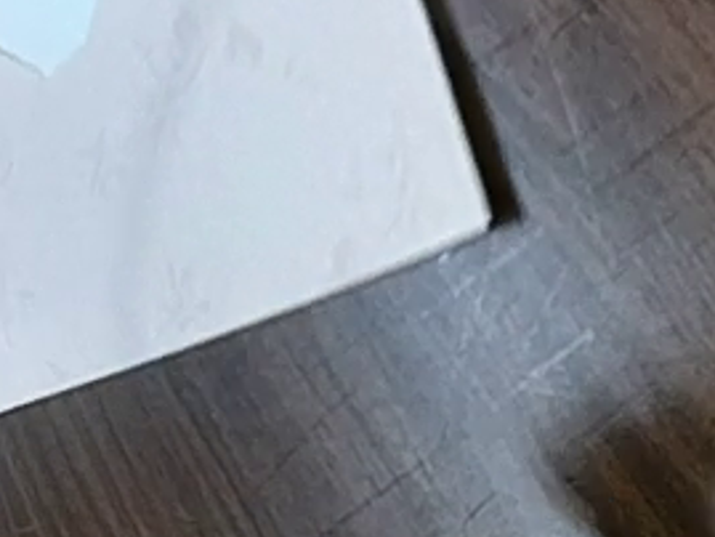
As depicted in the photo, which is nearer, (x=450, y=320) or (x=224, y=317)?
(x=450, y=320)

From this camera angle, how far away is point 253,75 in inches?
5.57

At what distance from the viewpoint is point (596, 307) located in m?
0.108

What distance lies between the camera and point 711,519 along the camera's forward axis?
0.101 metres

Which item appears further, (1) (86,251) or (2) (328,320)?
(1) (86,251)

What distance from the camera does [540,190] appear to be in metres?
0.112

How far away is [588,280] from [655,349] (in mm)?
12

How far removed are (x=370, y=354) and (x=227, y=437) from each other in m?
0.038

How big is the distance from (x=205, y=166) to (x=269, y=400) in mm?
41

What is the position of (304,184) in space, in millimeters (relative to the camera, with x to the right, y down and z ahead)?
(-8, -13, 137)

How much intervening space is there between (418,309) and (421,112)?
27mm

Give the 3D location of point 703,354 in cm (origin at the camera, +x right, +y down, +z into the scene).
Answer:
(4.0, 1.1, 10.0)

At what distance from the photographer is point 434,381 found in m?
0.125

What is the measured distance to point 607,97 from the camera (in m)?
0.104

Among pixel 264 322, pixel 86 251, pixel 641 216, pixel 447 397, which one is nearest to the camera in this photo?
pixel 641 216

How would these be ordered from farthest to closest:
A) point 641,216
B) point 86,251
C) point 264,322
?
point 86,251, point 264,322, point 641,216

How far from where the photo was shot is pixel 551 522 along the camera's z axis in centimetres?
11.6

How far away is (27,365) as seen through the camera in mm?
200

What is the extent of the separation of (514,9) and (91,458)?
0.131m

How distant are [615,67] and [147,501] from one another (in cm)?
12.3

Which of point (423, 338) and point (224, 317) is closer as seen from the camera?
point (423, 338)

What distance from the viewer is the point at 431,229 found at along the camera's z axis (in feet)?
0.403

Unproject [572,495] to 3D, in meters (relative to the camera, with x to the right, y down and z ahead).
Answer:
(0.028, 0.030, 0.113)
